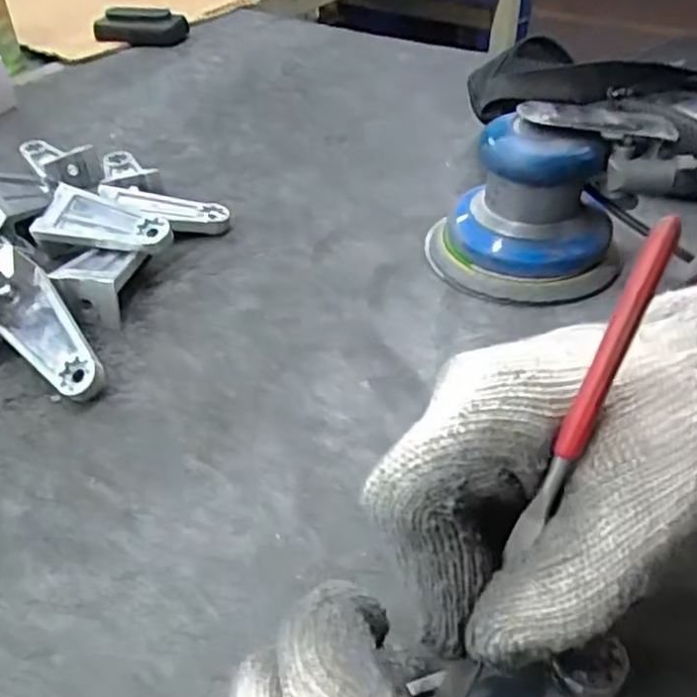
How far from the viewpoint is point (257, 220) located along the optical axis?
20.71 inches

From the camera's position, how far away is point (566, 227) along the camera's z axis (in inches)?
17.15

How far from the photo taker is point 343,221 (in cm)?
51.8

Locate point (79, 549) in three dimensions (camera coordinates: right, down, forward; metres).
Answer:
(-0.118, 0.088, 0.299)

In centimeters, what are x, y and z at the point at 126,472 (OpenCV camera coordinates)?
(-10.8, 6.0, 33.3)

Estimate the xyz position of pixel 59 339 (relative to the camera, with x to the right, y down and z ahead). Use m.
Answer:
(-0.160, -0.005, 0.383)

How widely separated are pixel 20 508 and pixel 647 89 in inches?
19.73

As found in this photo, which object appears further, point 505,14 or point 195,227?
point 505,14

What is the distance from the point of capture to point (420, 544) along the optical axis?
200 mm

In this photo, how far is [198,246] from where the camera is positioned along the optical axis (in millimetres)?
493

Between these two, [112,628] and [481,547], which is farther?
[112,628]

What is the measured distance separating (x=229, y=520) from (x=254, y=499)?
1.6 centimetres

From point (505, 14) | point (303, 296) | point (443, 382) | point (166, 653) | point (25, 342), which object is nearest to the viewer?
point (443, 382)

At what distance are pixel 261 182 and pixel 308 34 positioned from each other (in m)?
0.357

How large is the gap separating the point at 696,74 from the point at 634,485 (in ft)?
1.482

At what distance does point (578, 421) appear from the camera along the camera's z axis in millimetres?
198

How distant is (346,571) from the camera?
290 millimetres

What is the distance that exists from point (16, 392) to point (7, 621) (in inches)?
5.80

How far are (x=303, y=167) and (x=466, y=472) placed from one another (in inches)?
17.41

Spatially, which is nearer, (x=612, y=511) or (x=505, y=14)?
(x=612, y=511)

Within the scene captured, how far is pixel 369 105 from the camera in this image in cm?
70.4

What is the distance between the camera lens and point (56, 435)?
1.159 ft

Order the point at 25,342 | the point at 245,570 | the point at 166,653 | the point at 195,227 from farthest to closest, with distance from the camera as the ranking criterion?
1. the point at 195,227
2. the point at 25,342
3. the point at 245,570
4. the point at 166,653
